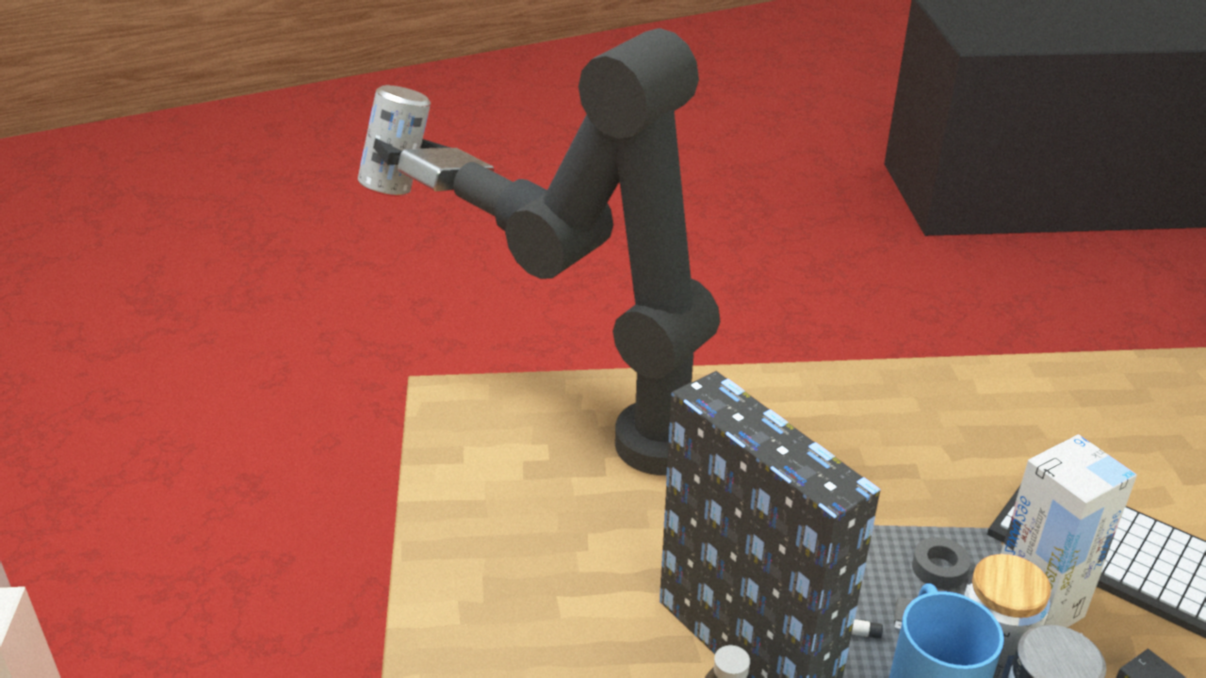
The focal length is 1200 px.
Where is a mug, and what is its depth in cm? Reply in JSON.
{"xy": [947, 637], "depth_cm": 115.3}
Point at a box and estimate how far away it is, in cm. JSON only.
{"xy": [1068, 522], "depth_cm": 110.8}
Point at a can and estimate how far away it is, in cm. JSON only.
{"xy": [397, 131], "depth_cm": 143.4}
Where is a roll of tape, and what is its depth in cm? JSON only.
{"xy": [944, 553], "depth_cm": 128.5}
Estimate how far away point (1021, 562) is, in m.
1.149
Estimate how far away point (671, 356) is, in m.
1.282
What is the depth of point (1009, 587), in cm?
112.4
